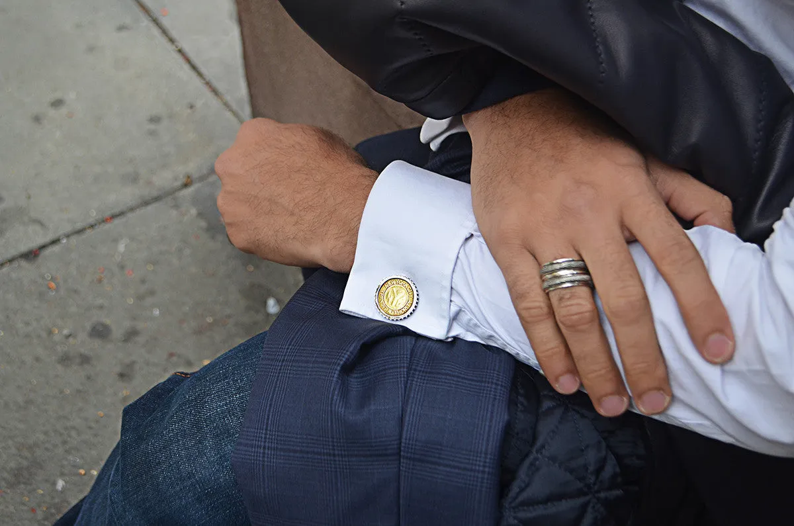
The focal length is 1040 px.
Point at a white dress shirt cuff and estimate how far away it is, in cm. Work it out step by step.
Position in the image: (410, 245)
Edge pixels: (399, 323), (425, 170)
Size in the image = √((425 − 399)² + (323 − 170)²) = 155 px
Physical size ≈ 7.8 cm
Depth = focal length × physical size ÷ size in the image = 1040 × 7.8 ÷ 155 = 52.3 cm
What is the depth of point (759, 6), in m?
0.520
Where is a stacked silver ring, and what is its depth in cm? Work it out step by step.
Position in the image: (565, 274)
Edge pixels: (540, 276), (589, 272)
Size in the image = √((589 − 540)² + (276 − 272)²) = 49 px
Physical size ≈ 2.2 cm
Depth = focal length × physical size ÷ size in the image = 1040 × 2.2 ÷ 49 = 46.7 cm
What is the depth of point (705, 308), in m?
0.441
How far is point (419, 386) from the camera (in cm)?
47.7
